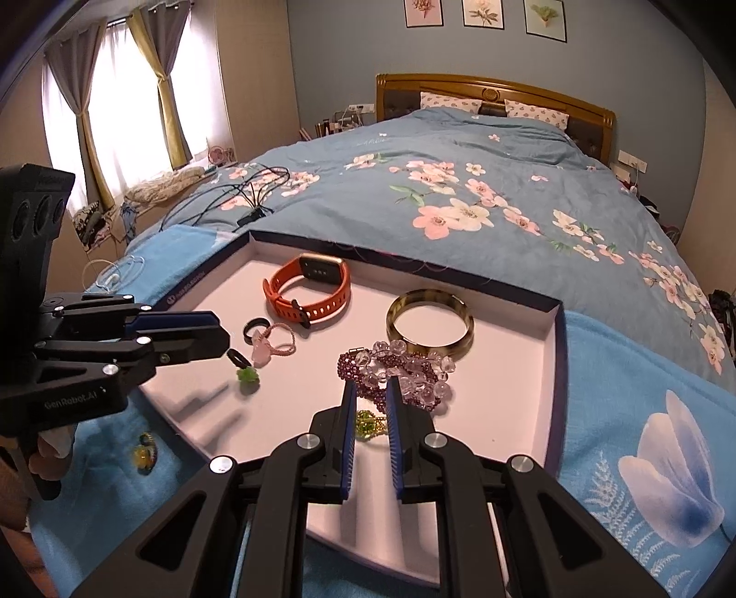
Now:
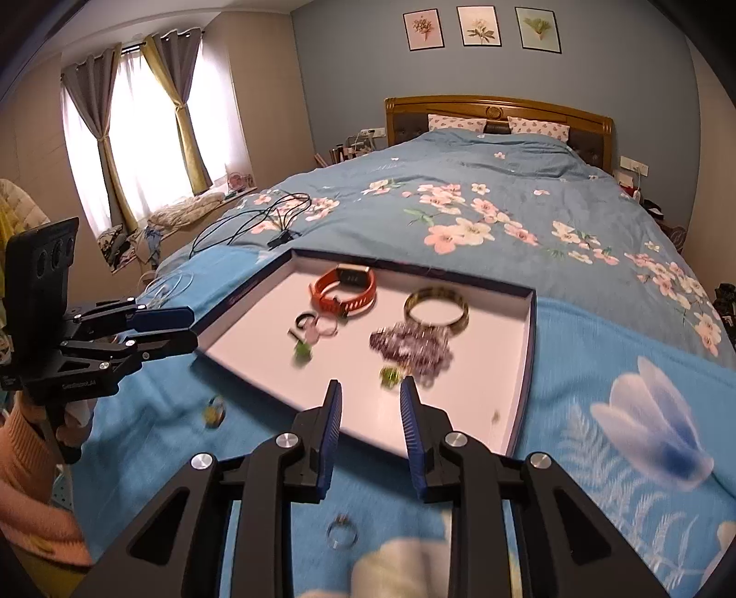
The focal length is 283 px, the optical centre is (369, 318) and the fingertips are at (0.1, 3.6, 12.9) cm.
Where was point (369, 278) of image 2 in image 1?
[341, 273]
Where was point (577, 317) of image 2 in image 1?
[604, 337]
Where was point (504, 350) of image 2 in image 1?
[521, 381]
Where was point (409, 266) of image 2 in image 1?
[396, 258]
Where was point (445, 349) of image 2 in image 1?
[443, 385]
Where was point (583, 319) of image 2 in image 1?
[610, 340]
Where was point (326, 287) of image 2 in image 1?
[285, 283]
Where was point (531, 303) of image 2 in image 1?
[557, 320]
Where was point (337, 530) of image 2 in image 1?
out of view
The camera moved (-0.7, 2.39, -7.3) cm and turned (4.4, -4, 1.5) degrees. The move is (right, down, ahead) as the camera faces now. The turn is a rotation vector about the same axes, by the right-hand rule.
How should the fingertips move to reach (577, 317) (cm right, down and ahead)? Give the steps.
Match in image 1: (604, 337)
Lens distortion: too large to triangulate
Estimated depth ≈ 22.4 cm
Right of the camera ≈ 20.6 cm
Down from the camera ≈ -0.1 cm
From the fingertips = (right, down, depth) − fingertips = (20.6, -0.1, 22.4) − (0.1, 3.6, 12.9) = (20.5, -3.7, 9.5) cm
Would closing now pinch that exact spot? no
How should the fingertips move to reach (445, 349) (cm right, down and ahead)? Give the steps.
Match in image 1: (443, 385)
Lens distortion: small
Corrected for the turn = (443, 385) rotated by (-4.4, 4, -1.5) degrees = (469, 408)
Parallax in y = 408 − 349 = 59 px
Pixels from centre = 408 − 318 = 90 px
Depth = (focal length × move down − pixels from centre × move ahead) ÷ parallax = (283 × 2.39 − 90 × (-7.3)) ÷ 59 = (676.37 − (-657)) ÷ 59 = 1333.37 ÷ 59 = 22.6 cm
Right of the camera ≈ 6.2 cm
Down from the camera ≈ 2.5 cm
From the fingertips = (right, down, depth) − fingertips = (6.2, 2.5, 22.6) − (0.1, 3.6, 12.9) = (6.1, -1.1, 9.7) cm
Would closing now pinch that exact spot? no
